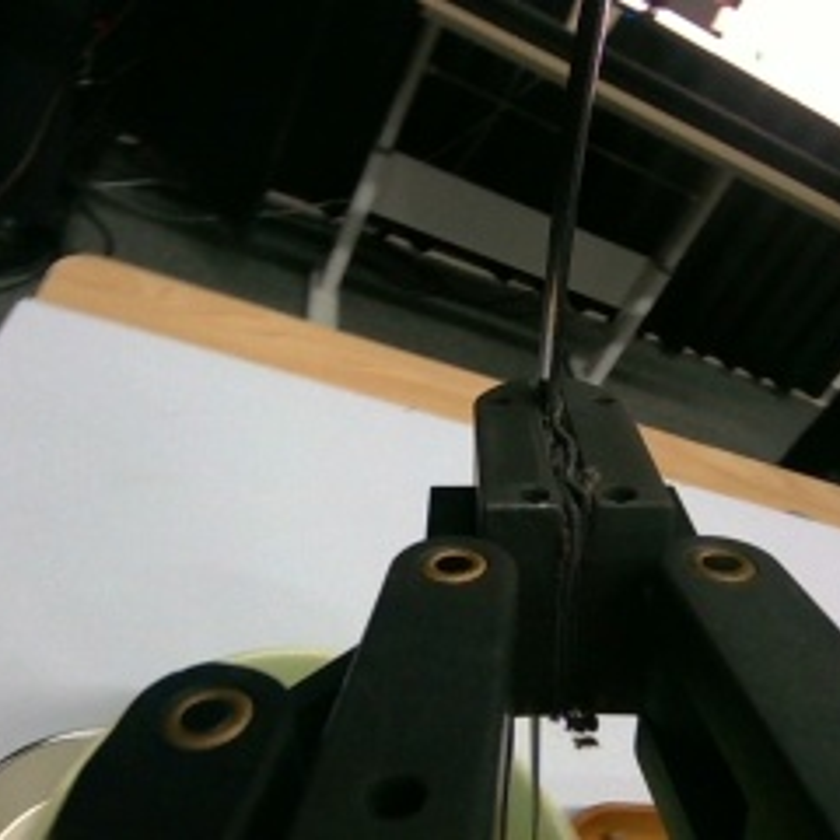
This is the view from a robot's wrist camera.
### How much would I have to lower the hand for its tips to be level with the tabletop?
The tips are 164 mm up.

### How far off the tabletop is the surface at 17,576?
It's 0 mm up.

